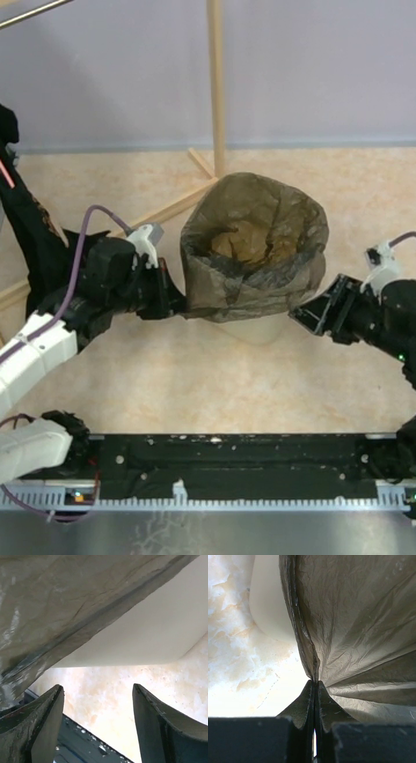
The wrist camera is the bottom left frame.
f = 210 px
- the bag seen at (9, 614) lateral offset from jaws: Left by 3.6 centimetres.
- the bin seen at (169, 623) left-right offset: Right by 6.6 centimetres.
